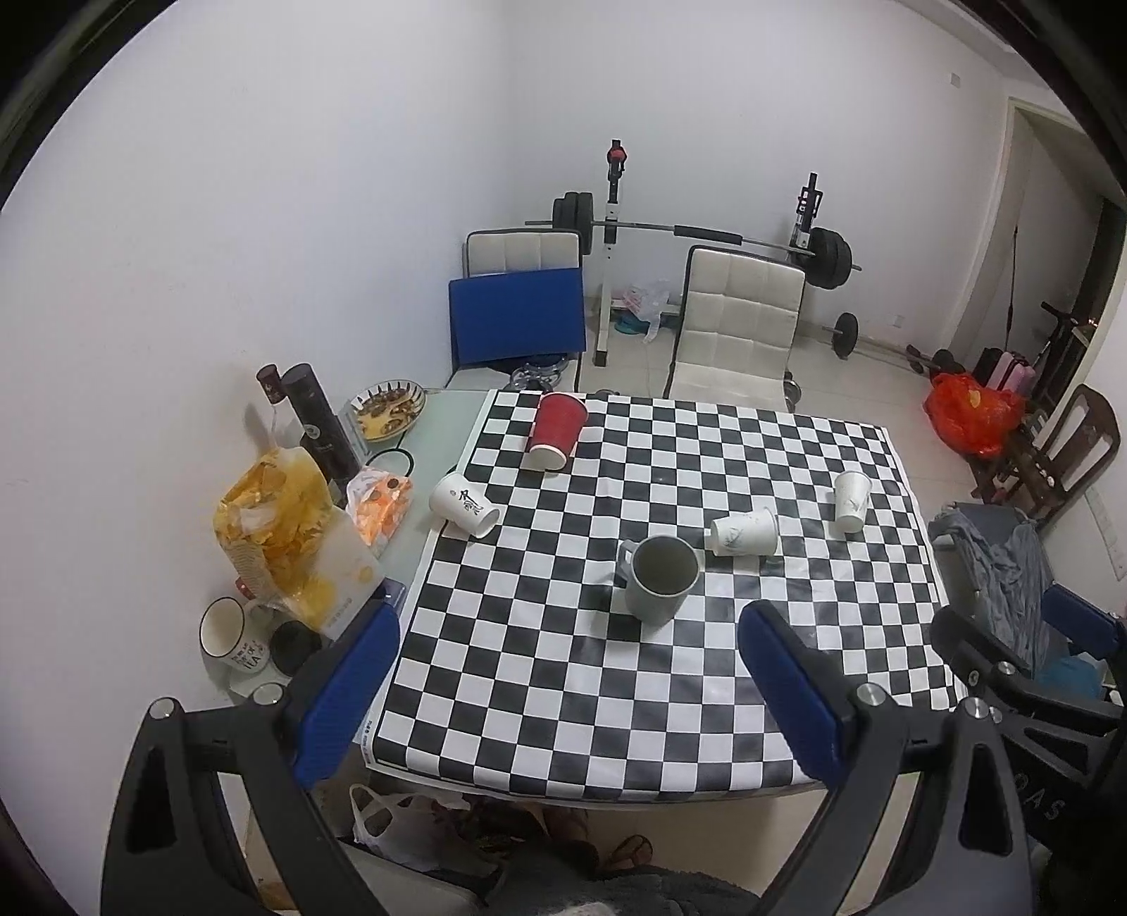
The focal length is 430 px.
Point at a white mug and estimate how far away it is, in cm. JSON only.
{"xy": [229, 635], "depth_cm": 45.5}
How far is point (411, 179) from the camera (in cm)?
87.5
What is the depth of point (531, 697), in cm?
49.4
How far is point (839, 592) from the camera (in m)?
0.567
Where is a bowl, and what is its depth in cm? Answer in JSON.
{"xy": [386, 411], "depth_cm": 83.0}
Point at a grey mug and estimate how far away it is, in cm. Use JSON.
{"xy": [659, 578], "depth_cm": 55.0}
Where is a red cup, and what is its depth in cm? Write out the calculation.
Location: (557, 430)
Edges: (545, 471), (567, 394)
Apparent size = sqrt((567 - 545)^2 + (471 - 394)^2) = 80 px
True size: about 13.8 cm
Depth = focal length * true size / apparent size = 430 * 13.8 / 80 = 74.2 cm
